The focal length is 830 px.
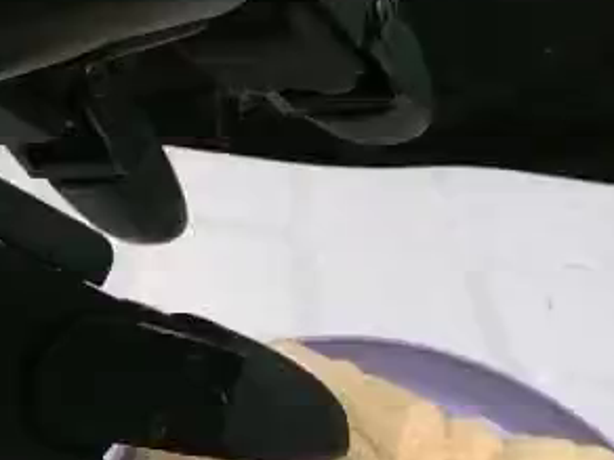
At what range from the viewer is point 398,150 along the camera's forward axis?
0.88 m

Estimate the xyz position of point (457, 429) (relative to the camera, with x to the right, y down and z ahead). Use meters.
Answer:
(0.046, 0.062, 0.259)

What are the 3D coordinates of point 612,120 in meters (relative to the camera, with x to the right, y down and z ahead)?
(0.314, -0.113, 0.862)

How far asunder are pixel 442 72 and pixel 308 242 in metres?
0.46

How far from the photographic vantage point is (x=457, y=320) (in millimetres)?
409

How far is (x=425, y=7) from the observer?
83.0 cm

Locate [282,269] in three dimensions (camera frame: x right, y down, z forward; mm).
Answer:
(-13, 20, 421)

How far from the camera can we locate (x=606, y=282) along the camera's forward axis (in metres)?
0.46

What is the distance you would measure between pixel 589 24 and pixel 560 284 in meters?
0.46

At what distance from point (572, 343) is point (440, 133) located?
0.49m

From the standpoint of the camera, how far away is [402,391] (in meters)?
0.26

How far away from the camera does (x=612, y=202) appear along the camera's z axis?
551 millimetres

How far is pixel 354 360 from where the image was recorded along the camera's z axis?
33.9 cm

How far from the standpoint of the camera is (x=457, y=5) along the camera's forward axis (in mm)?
827

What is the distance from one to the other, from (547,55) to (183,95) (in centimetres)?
38.1

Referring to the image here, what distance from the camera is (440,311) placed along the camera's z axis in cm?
41.3
